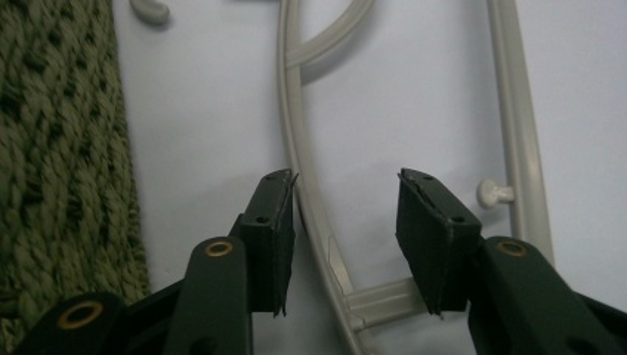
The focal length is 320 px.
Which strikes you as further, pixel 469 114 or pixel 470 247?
pixel 469 114

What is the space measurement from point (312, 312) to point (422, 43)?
0.415 ft

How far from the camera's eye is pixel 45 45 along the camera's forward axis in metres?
0.102

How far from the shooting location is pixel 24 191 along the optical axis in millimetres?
75

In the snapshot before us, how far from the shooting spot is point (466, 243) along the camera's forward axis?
0.068 metres

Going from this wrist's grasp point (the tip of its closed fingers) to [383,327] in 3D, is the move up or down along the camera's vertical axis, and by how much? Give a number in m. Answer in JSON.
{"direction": "down", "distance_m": 0.041}

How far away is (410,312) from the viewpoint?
0.100m

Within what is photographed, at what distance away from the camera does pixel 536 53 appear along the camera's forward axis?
143 mm

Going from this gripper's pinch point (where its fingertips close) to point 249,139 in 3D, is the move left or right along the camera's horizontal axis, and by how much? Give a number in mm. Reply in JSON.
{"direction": "left", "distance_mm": 37}

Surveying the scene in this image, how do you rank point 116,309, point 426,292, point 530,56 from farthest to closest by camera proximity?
1. point 530,56
2. point 426,292
3. point 116,309

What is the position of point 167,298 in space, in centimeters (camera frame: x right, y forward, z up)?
(-2.9, 6.3, -2.4)

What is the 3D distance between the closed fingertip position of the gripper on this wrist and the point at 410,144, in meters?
0.038

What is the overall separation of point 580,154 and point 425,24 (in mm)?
87

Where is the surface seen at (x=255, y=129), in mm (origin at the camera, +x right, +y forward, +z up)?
(-24, 135, 20)

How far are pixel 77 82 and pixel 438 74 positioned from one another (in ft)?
0.466

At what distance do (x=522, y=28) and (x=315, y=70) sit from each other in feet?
0.327

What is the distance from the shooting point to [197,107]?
14.1 cm

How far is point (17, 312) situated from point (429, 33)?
0.568ft

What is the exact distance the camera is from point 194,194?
0.407 feet

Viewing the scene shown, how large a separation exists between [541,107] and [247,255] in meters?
0.133

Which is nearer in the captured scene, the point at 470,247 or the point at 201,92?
the point at 470,247

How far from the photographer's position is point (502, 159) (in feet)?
0.403

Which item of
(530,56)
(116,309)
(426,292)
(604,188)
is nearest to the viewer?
(116,309)

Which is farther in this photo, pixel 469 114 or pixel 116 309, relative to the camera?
pixel 469 114

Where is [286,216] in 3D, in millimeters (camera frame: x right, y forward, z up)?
(-7, 80, -10)

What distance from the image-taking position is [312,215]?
118mm

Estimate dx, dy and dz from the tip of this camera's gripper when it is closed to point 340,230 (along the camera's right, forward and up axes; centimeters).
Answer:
(0.0, 0.3, -1.2)
